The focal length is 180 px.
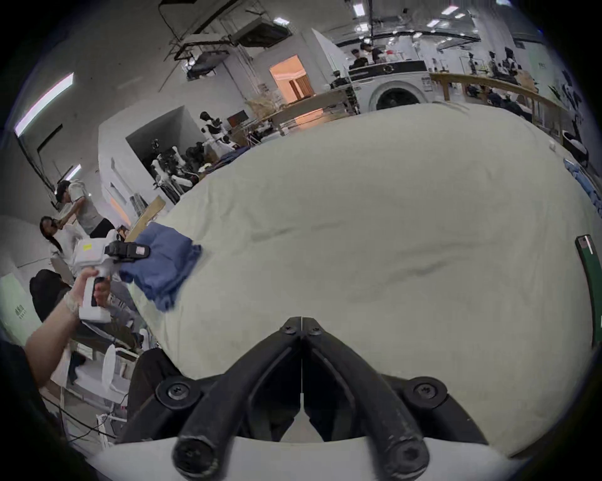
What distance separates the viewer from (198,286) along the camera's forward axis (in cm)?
26.9

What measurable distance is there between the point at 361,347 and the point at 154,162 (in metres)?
3.436

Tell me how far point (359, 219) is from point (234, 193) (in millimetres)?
407

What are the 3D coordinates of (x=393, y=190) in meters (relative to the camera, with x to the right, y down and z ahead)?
(0.137, -0.075, 0.236)

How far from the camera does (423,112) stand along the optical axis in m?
0.456

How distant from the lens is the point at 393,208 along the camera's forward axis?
0.698 ft

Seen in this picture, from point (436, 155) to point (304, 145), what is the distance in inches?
18.11

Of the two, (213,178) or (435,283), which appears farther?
(213,178)

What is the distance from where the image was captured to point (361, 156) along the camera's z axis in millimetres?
350

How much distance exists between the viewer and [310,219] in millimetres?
266

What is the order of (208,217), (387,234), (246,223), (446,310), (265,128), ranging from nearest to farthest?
(446,310) → (387,234) → (246,223) → (208,217) → (265,128)

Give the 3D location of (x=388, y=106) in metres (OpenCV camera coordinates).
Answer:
(0.636, -0.983, 0.952)

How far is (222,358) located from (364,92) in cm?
150.7

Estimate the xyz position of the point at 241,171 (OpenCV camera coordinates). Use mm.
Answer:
(-247, -287, 676)

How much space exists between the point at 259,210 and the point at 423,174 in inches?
12.29

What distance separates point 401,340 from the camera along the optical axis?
0.377 feet

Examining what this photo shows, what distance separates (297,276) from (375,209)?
13.5 cm

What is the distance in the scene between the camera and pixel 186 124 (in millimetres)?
3624

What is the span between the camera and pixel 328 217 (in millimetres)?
253

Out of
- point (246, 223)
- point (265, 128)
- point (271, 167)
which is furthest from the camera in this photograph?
point (265, 128)

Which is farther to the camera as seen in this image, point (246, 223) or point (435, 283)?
point (246, 223)

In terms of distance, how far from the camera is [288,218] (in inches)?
11.46

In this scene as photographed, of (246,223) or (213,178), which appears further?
(213,178)
